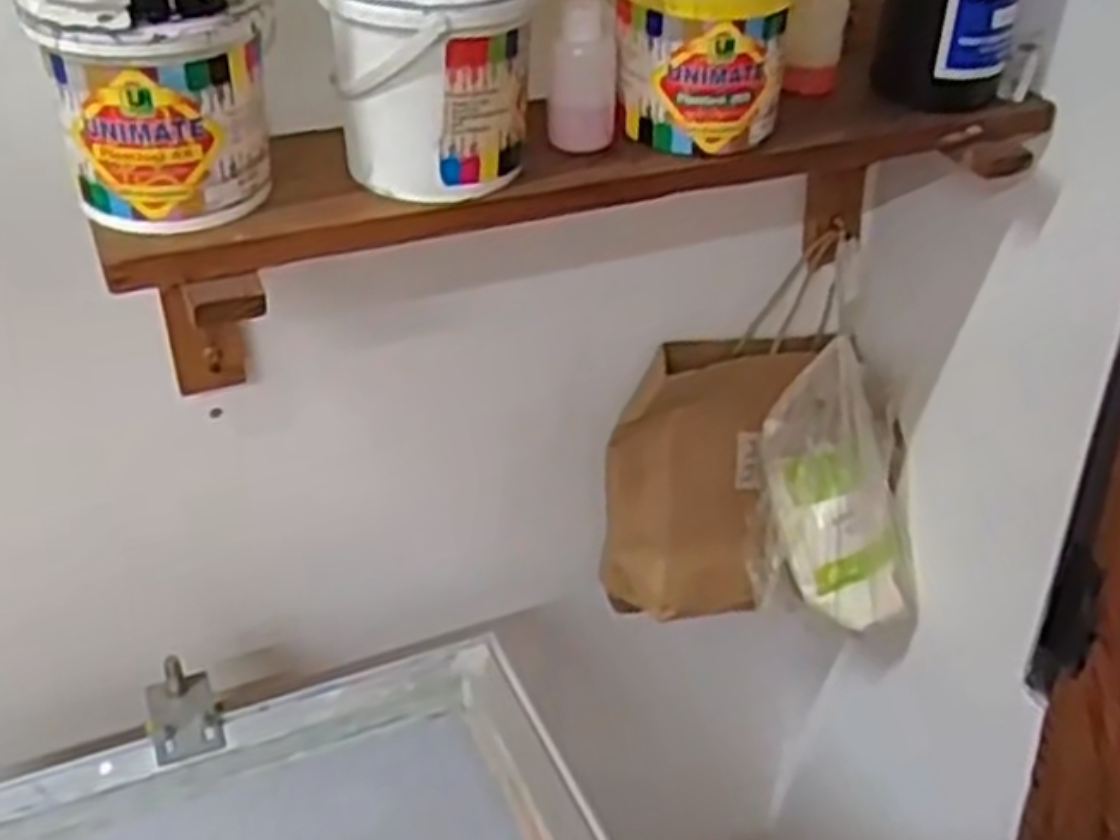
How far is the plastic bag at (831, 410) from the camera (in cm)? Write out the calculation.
Edge pixels: (838, 235), (890, 620)
Physical span ≈ 34.8 cm
Span in the image = √((890 − 838)² + (620 − 235)²) = 388 px
Focal length ≈ 1220 px
Distance = focal length × physical span / span in the image = 1220 × 34.8 / 388 = 109.4 cm
